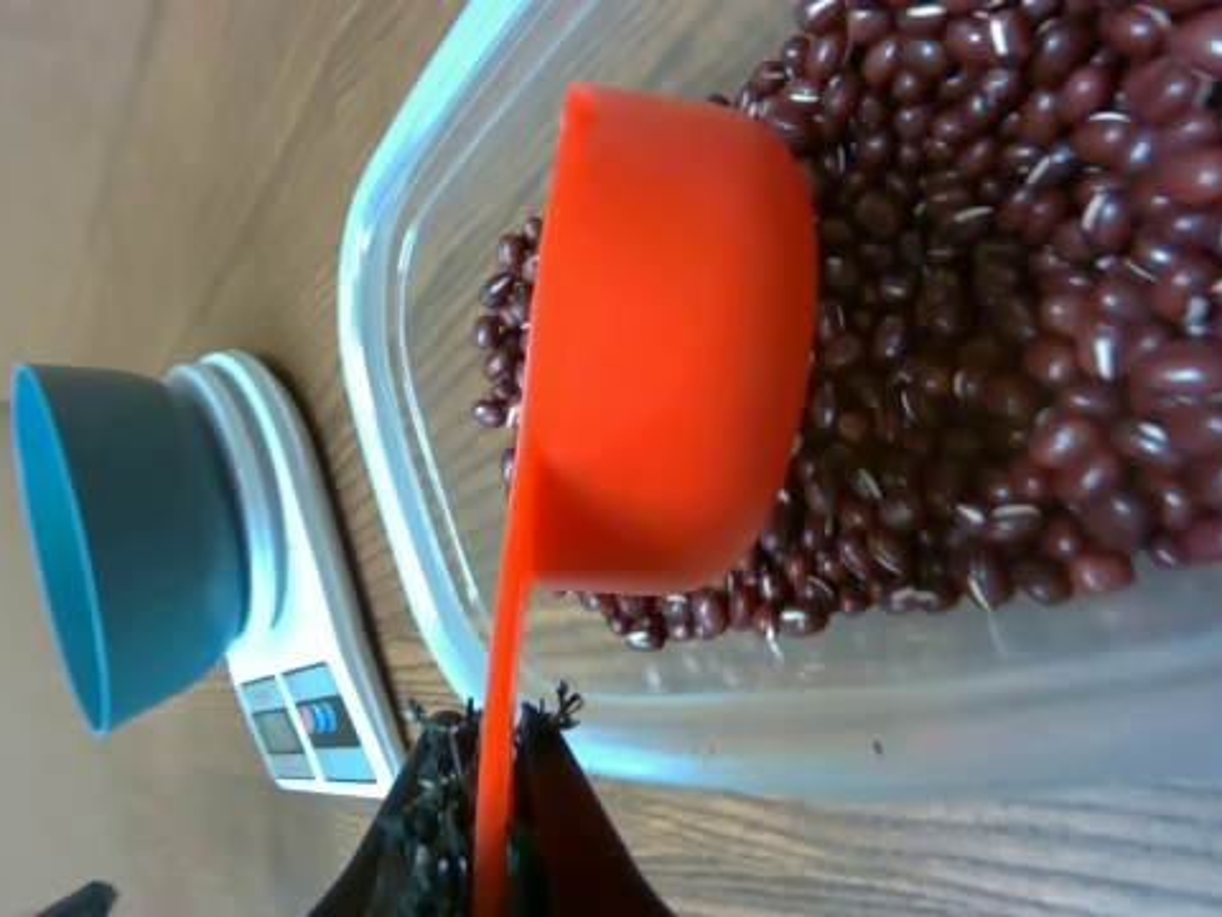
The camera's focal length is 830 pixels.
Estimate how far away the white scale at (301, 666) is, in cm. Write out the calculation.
Real size: about 21.2 cm
Edge pixels: (210, 354), (341, 794)
Apparent size = sqrt((341 - 210)^2 + (794 - 354)^2) = 459 px
Depth = focal length * real size / apparent size = 830 * 21.2 / 459 = 38.3 cm
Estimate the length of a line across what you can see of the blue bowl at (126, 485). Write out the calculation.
Real size: about 13.9 cm
Edge pixels: (101, 370), (170, 696)
Apparent size = sqrt((170 - 101)^2 + (696 - 370)^2) = 333 px
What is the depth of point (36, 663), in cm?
100.3
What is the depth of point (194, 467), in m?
0.337
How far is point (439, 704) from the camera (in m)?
0.321
